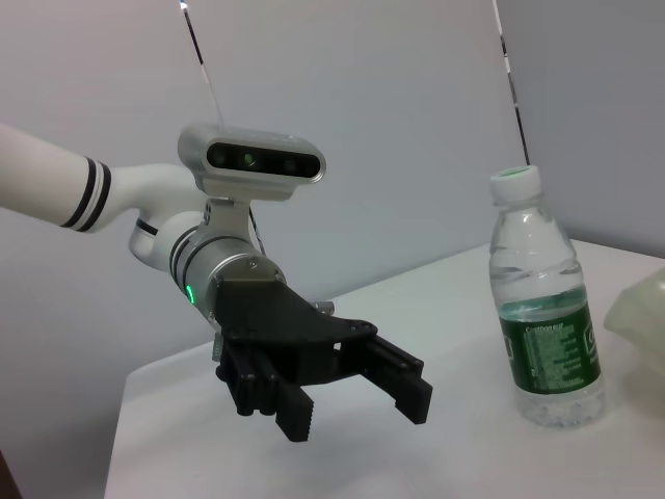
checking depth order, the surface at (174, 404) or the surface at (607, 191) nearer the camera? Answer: surface at (174, 404)
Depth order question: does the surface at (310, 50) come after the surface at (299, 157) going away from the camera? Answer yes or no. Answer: yes
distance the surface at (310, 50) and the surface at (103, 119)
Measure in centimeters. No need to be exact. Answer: 27
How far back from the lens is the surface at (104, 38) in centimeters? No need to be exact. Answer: 76
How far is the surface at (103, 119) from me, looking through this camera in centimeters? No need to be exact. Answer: 78
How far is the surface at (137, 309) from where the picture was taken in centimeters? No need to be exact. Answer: 83
